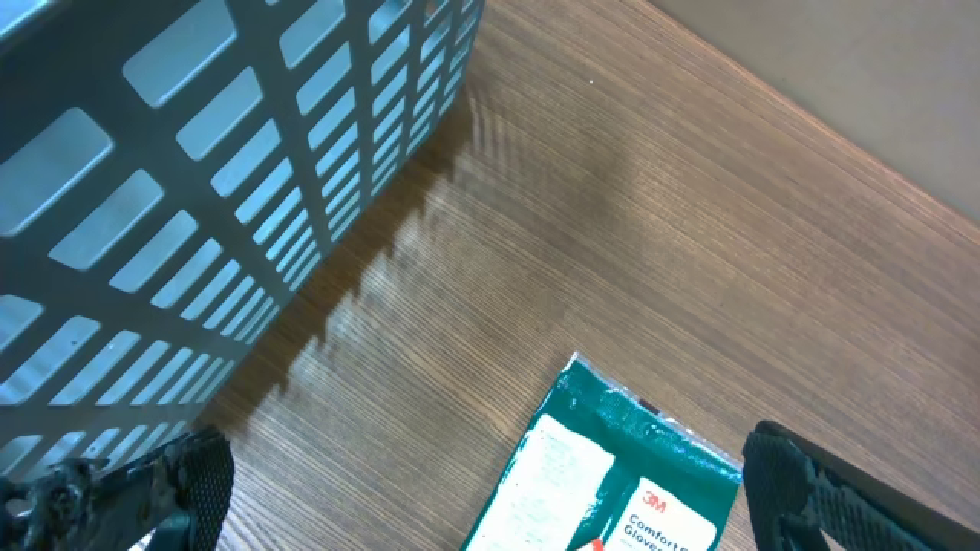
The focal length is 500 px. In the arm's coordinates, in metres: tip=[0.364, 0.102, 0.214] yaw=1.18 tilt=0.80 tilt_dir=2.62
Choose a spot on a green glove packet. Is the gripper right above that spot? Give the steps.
Green glove packet: pixel (614, 475)
Going straight down, the gripper lands at: (442, 448)
Offset right in the picture ≈ 0.105 m
Offset up in the picture ≈ -0.015 m
Picture right, in the arm's axes = (cos(yaw), sin(yaw)) = (cos(1.18), sin(1.18)) = (0.381, 0.925)
Picture up, in the arm's axes = (-sin(yaw), cos(yaw)) = (-0.925, 0.381)
Move = offset right × picture right + offset up × picture up = 0.105 × (0.381, 0.925) + (-0.015) × (-0.925, 0.381) = (0.054, 0.091) m
Target = tip + move = (0.364, 0.102) + (0.054, 0.091) = (0.418, 0.193) m
Distance to move = √(0.054² + 0.091²) = 0.106 m
Lined up (within 0.02 m)? 0.106 ≥ 0.02, so no
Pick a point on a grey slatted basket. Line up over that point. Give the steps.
Grey slatted basket: pixel (182, 182)
Going straight down, the gripper lands at: (442, 448)
Offset right in the picture ≈ -0.079 m
Offset up in the picture ≈ 0.065 m
Picture right, in the arm's axes = (cos(yaw), sin(yaw)) = (cos(1.18), sin(1.18)) = (0.381, 0.925)
Picture up, in the arm's axes = (-sin(yaw), cos(yaw)) = (-0.925, 0.381)
Move = offset right × picture right + offset up × picture up = -0.079 × (0.381, 0.925) + 0.065 × (-0.925, 0.381) = (-0.090, -0.048) m
Target = tip + move = (0.364, 0.102) + (-0.090, -0.048) = (0.274, 0.054) m
Distance to move = √((-0.090)² + (-0.048)²) = 0.102 m
Already lined up (within 0.02 m)? 0.102 ≥ 0.02, so no
